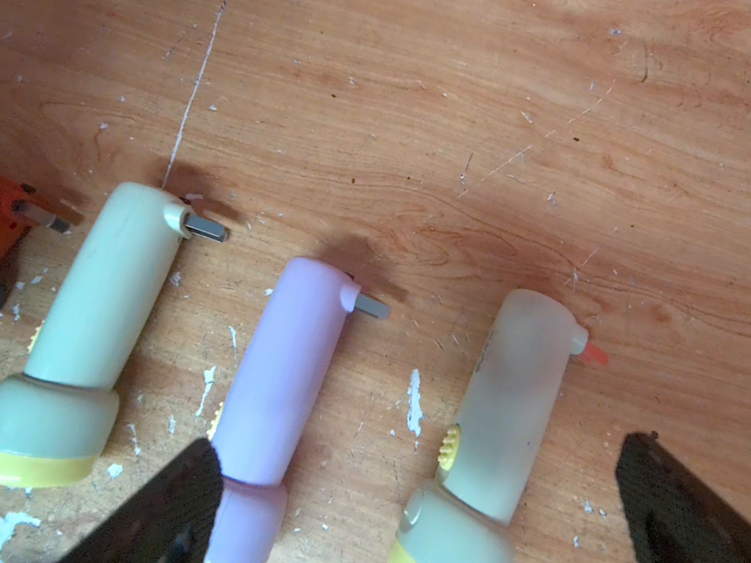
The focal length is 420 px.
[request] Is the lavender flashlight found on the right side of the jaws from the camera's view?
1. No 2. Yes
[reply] 1
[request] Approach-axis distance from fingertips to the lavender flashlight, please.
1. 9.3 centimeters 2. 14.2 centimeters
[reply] 1
